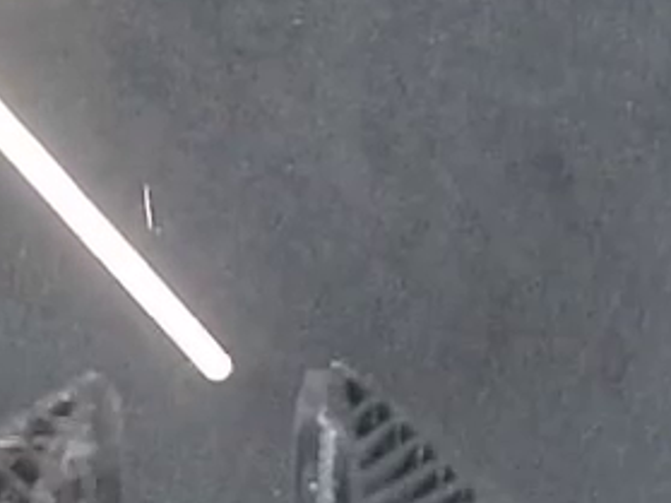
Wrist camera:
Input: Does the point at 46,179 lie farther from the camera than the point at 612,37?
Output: No.
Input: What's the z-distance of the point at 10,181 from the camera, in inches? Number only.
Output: 7.8
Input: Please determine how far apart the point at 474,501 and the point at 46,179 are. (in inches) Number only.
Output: 4.7
